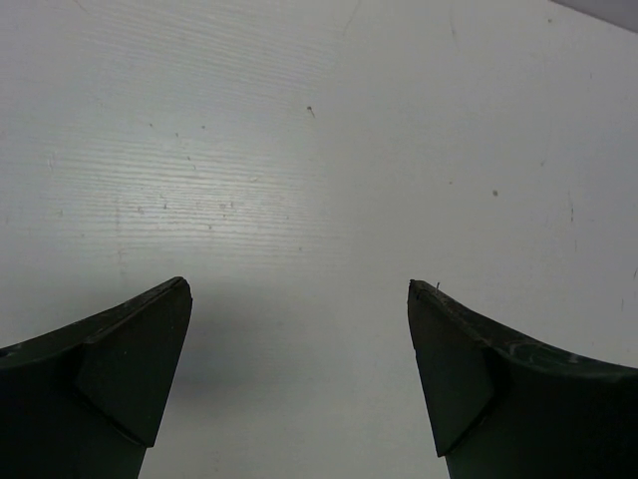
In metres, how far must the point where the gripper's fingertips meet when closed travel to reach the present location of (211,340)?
0.173

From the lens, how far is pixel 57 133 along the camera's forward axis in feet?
0.863

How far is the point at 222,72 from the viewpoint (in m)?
0.301

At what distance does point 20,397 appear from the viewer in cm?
6.4

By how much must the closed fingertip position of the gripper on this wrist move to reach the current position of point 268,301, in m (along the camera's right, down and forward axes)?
(-0.029, 0.030, 0.162)

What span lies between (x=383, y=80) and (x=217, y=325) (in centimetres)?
25.4

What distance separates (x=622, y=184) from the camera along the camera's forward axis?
457 mm

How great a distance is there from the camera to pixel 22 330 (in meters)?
0.255

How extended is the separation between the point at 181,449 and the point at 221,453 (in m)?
0.030

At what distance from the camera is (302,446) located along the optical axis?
12.61 inches

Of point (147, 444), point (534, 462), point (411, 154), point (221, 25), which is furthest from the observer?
point (411, 154)

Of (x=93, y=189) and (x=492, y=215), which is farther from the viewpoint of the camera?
(x=492, y=215)

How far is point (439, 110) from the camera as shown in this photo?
0.368 metres

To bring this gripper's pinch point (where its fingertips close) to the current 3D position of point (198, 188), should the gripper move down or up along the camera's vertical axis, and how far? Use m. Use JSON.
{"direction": "up", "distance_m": 0.058}

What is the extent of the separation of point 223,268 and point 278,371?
0.094 metres

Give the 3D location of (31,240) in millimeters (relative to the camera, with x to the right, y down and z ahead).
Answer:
(-186, -1, 258)

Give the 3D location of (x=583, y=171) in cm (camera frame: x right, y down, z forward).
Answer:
(30.6, -8.1, 43.5)

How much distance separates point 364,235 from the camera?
34.1 centimetres

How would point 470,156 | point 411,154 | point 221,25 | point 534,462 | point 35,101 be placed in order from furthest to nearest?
point 470,156 → point 411,154 → point 221,25 → point 35,101 → point 534,462

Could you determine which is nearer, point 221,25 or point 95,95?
point 95,95

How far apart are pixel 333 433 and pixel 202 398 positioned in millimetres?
115

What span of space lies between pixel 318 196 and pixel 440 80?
0.555 feet

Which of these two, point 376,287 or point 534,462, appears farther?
point 376,287

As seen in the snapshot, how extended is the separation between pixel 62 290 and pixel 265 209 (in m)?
0.153

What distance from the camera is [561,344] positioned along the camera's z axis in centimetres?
42.1

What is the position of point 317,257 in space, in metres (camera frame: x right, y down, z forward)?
(0.005, 0.012, 0.326)

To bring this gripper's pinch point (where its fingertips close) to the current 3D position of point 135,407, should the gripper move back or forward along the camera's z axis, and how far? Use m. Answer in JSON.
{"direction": "back", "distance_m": 0.045}
